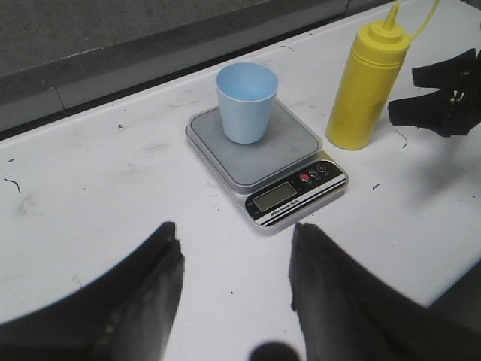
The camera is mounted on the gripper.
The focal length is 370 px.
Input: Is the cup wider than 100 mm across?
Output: No.
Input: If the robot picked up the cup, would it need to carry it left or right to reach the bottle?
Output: Right.
